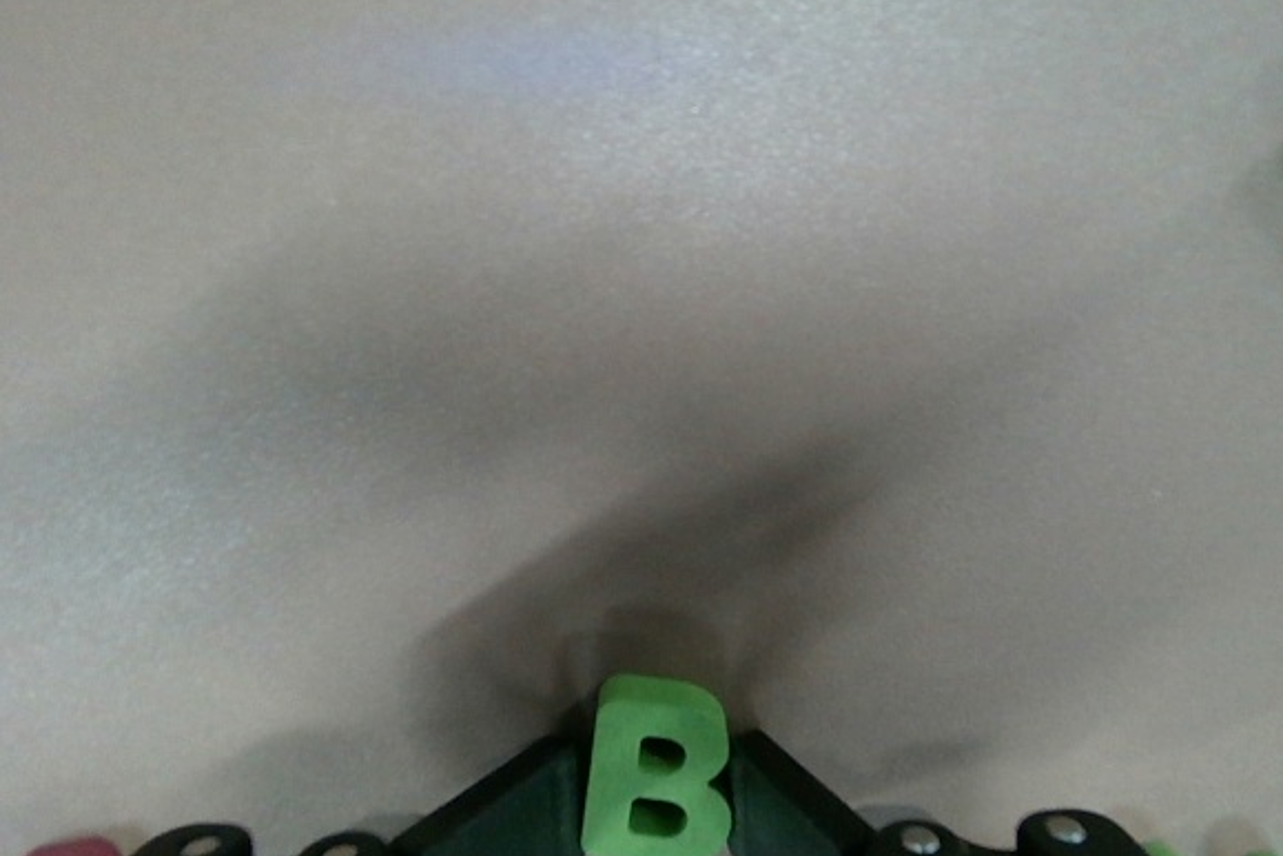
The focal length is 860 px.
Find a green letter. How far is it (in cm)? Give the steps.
Pixel: (657, 814)
Endpoints: (590, 765), (713, 779)
Size in pixels = sqrt((713 - 590)^2 + (779 - 765)^2) = 124 px
Physical size ≈ 2.0 cm
Depth = focal length * physical size / size in pixels = 860 * 2.0 / 124 = 13.9 cm
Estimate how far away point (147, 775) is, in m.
0.14
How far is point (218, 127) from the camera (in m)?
0.12
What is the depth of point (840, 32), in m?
0.12
